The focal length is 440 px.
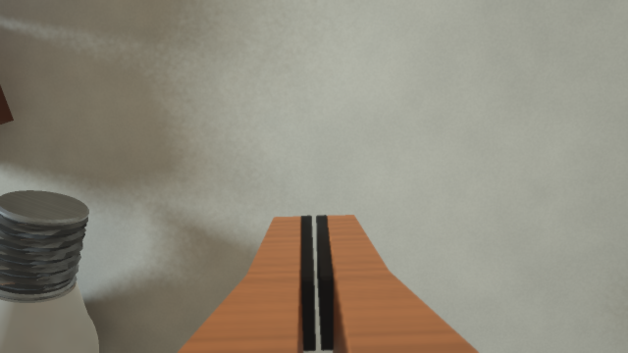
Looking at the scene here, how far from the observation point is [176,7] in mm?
145

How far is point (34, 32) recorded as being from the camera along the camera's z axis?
0.151m

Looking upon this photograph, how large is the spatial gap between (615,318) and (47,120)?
0.208 meters

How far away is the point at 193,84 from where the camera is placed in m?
0.149

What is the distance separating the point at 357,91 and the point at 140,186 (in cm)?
8.3

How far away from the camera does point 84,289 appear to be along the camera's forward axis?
0.542 ft

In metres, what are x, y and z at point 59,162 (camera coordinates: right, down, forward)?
(-0.091, -0.005, 0.158)

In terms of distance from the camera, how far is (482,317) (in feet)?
0.502

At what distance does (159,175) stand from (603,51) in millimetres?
150

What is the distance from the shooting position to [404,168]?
147 mm

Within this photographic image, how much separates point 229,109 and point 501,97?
0.089m

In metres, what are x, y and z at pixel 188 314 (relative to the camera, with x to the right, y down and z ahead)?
(-0.046, 0.051, 0.163)

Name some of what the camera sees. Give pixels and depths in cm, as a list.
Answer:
- bulb [42, 275]: 12.8 cm

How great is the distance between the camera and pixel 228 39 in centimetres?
14.5

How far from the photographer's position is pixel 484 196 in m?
0.146
